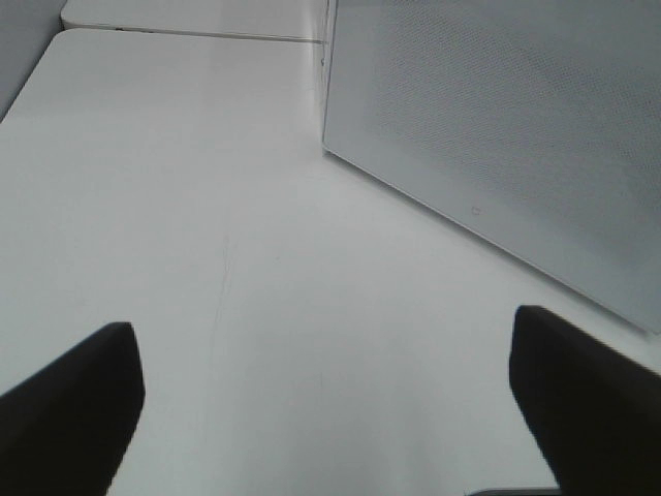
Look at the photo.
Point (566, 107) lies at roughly 0.309 metres from the camera.
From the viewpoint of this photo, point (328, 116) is 0.512 metres away.
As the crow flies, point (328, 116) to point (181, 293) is 0.226 metres.
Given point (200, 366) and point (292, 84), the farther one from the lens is point (292, 84).
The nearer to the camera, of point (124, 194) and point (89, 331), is point (89, 331).
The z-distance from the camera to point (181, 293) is 0.419 metres.
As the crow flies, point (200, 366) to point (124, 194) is 0.198 metres.
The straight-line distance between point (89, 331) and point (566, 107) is 0.369 metres.
